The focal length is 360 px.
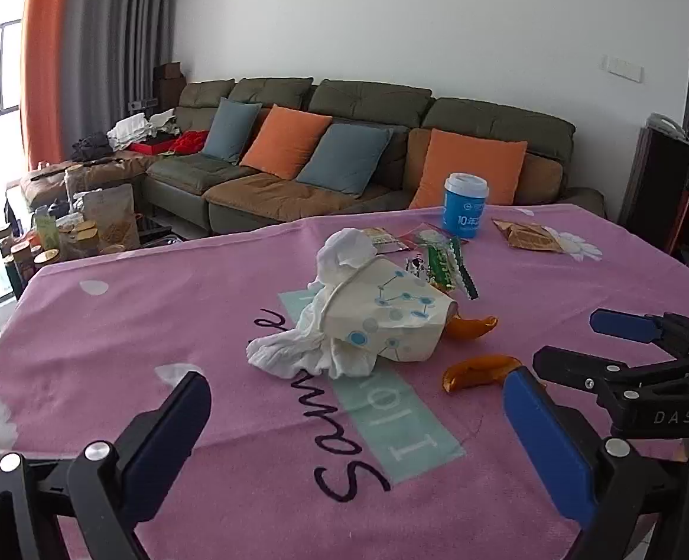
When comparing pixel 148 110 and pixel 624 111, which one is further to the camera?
pixel 148 110

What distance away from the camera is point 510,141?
1285 mm

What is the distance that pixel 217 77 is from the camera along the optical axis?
2.491 metres

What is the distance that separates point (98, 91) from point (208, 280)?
11.243 feet

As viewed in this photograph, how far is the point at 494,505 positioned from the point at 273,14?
2723 mm

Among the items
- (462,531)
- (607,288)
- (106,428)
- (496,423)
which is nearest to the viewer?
(462,531)

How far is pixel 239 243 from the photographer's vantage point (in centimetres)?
38.2

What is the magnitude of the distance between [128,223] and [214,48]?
92.19 inches

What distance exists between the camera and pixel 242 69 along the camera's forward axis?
7.557 feet

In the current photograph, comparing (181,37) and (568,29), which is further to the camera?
(181,37)

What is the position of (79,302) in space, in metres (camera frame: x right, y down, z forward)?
(-0.238, 0.022, 0.261)

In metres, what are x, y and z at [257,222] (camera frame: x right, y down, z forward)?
(-0.349, -0.229, 1.420)

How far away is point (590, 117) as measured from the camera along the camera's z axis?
122.1 cm

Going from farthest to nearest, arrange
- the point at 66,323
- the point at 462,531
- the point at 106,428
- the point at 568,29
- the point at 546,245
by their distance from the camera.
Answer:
the point at 568,29
the point at 546,245
the point at 66,323
the point at 106,428
the point at 462,531

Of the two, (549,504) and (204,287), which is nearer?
(549,504)

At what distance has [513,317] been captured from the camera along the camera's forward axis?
0.297 m

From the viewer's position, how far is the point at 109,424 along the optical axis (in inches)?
6.69

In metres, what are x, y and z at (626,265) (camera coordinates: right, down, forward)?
(0.409, -0.017, 0.409)

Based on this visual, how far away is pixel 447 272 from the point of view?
0.296m

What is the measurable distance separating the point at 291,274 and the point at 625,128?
1.658m

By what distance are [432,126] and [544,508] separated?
158.1cm

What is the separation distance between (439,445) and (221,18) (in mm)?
3198

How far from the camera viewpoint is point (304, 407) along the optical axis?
0.671ft
